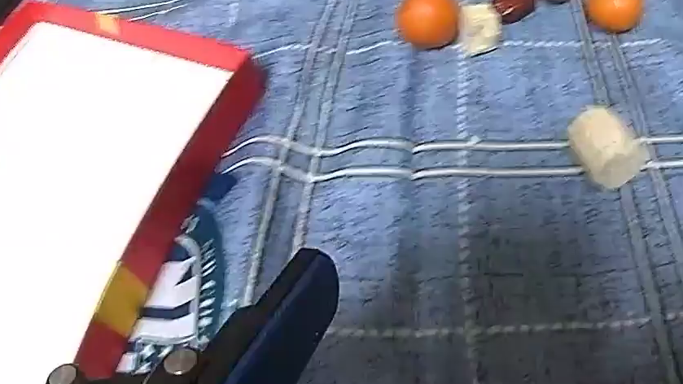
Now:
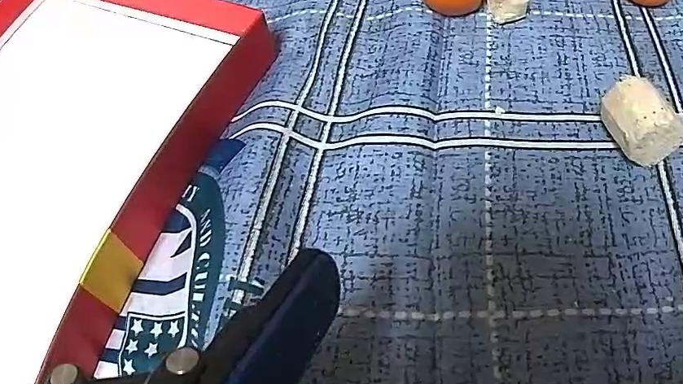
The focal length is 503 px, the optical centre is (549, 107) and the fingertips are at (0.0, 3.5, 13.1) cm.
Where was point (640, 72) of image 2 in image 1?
[606, 99]
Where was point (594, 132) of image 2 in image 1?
[562, 159]
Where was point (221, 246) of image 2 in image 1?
[222, 276]
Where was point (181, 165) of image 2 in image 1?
[182, 198]
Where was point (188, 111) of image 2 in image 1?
[186, 147]
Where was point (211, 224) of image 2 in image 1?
[213, 255]
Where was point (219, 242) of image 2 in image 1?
[220, 271]
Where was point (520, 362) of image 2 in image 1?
[496, 374]
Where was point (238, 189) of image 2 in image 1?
[235, 222]
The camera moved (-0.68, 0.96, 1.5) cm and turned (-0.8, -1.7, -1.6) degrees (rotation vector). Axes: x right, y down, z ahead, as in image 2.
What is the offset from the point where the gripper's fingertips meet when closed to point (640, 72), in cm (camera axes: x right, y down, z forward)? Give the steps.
In image 1: (606, 99)
Lens distortion: small
Without the rotation = (606, 99) rotated by (0.8, 1.7, 1.6) degrees = (621, 94)
Disparity in y = 94 − 72 = 22 px
Pixels from centre = 94 − 107 = -13 px
Depth = (focal length × move down − pixels from centre × move ahead) / disparity = (503 × 0.96 − (-13) × 1.5) / 22 = (482.88 − (-19.5)) / 22 = 502.38 / 22 = 22.8 cm
Right of the camera = (x − centre x) × depth / focal length = (640 − 549) × 22.8 / 503 = 4.1 cm
Down from the camera = (y − centre y) × depth / focal length = (72 − 107) × 22.8 / 503 = -1.6 cm
Offset = (right, down, depth) − fingertips = (4.1, -1.6, 22.8) − (0.0, 3.5, 13.1) = (4.1, -5.1, 9.7) cm
Is that point where the fingertips would close? no
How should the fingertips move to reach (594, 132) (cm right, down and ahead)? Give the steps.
In image 1: (562, 159)
Lens distortion: small
Without the rotation = (562, 159) rotated by (0.8, 1.7, 1.6) degrees = (576, 153)
Disparity in y = 153 − 132 = 21 px
Pixels from centre = 153 − 107 = 46 px
Depth = (focal length × move down − pixels from centre × move ahead) / disparity = (503 × 0.96 − 46 × 1.5) / 21 = (482.88 − 69) / 21 = 413.88 / 21 = 19.7 cm
Right of the camera = (x − centre x) × depth / focal length = (594 − 549) × 19.7 / 503 = 1.8 cm
Down from the camera = (y − centre y) × depth / focal length = (132 − 107) × 19.7 / 503 = 1.0 cm
Offset = (right, down, depth) − fingertips = (1.8, 1.0, 19.7) − (0.0, 3.5, 13.1) = (1.8, -2.5, 6.6) cm
Is that point where the fingertips would close? no
